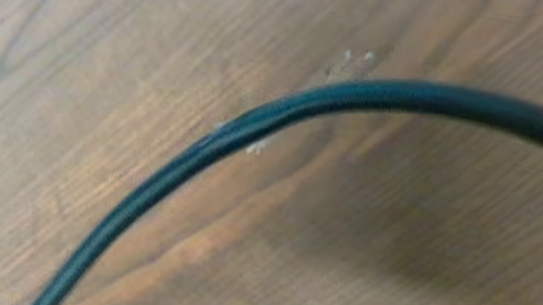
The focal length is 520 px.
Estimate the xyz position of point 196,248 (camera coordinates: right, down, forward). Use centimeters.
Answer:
(-4.0, 5.2, 27.6)

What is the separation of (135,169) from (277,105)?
0.095m

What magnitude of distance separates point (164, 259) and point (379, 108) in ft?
0.456

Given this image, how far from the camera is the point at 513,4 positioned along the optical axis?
0.258 metres

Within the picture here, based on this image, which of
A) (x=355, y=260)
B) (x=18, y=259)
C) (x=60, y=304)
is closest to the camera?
(x=355, y=260)

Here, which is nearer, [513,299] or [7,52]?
[513,299]

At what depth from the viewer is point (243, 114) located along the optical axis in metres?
0.296

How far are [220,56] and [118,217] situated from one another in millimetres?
115

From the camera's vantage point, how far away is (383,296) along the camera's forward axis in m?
0.230

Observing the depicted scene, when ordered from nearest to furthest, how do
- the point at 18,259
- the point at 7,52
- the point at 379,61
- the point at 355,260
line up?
1. the point at 355,260
2. the point at 379,61
3. the point at 18,259
4. the point at 7,52

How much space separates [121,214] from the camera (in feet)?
1.000

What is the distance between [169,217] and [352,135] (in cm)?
11.0

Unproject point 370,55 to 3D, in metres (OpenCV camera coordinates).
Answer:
(0.050, -0.050, 0.278)

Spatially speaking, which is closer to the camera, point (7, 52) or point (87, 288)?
point (87, 288)

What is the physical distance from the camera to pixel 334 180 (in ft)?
0.852

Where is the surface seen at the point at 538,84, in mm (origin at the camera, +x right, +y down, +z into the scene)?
(117, -29, 239)

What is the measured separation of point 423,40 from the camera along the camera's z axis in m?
0.269

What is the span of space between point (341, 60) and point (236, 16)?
0.259ft

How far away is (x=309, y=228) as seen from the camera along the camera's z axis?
0.838 feet

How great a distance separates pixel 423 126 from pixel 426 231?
0.051 m

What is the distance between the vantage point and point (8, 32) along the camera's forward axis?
0.422 meters

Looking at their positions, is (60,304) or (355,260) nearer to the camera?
(355,260)

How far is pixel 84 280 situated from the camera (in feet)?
0.977
